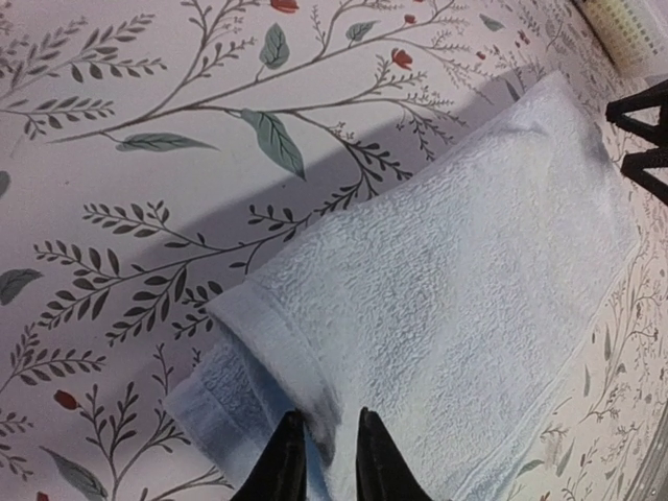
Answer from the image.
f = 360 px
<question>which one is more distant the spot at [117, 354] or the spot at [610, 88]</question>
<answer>spot at [610, 88]</answer>
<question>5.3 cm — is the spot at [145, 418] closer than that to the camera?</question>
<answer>No</answer>
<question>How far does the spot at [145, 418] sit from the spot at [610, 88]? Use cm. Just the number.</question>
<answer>55.2</answer>
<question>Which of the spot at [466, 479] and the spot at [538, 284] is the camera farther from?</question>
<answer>spot at [538, 284]</answer>
